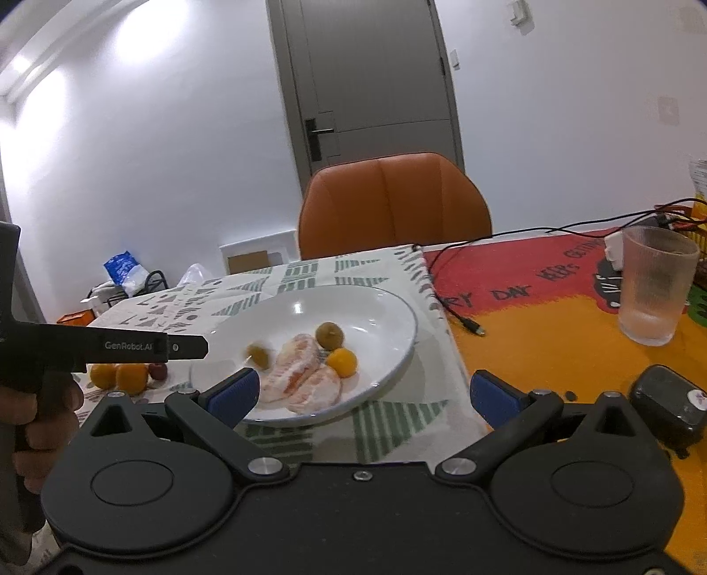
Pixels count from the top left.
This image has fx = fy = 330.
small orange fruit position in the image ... column 343, row 362
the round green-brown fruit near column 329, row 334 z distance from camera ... 30.9 centimeters.
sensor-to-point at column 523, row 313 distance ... 33.7 centimeters.
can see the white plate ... Yes.
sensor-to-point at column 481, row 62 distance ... 108.5 centimeters.
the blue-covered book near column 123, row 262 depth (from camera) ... Not in the image.
